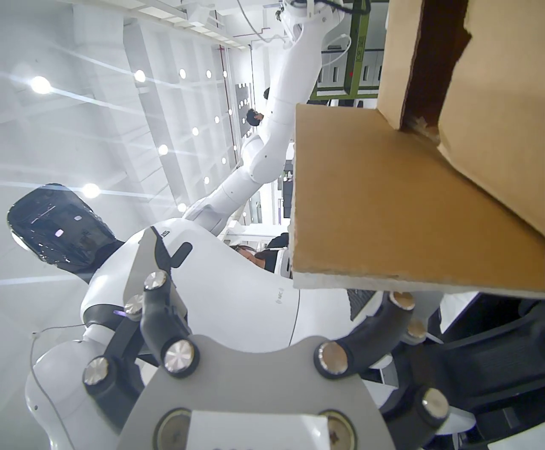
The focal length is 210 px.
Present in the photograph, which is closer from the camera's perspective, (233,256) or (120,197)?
(233,256)

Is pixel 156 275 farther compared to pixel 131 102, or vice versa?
pixel 131 102

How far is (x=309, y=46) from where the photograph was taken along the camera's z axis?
34.2 cm

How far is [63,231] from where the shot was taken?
0.43 metres

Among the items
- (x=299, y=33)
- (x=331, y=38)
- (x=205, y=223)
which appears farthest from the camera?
(x=331, y=38)

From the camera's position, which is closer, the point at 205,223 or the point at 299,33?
the point at 299,33

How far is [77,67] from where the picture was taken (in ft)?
10.93

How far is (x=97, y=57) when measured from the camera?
343.1cm

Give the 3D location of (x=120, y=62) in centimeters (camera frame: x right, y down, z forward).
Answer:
(-290.6, -307.4, 380.1)

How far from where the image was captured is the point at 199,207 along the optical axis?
629 mm

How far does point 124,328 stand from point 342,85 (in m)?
2.10

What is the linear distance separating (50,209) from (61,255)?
10.6cm

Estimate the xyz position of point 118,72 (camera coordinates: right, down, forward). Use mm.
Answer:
(-2950, -2863, 3813)

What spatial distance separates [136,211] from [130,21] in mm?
3945

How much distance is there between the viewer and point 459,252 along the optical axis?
0.218 feet

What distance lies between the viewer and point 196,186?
5.72 meters

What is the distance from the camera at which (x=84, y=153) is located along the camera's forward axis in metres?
3.77

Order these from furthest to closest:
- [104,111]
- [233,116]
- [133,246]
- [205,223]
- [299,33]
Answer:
1. [233,116]
2. [104,111]
3. [205,223]
4. [133,246]
5. [299,33]

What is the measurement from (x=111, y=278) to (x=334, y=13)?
0.60 meters

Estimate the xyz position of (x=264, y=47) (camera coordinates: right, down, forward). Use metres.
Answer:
(-0.054, -4.669, 5.425)

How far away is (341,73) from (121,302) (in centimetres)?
207.4

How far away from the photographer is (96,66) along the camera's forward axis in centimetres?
344.7

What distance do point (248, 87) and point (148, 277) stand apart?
733.4 cm
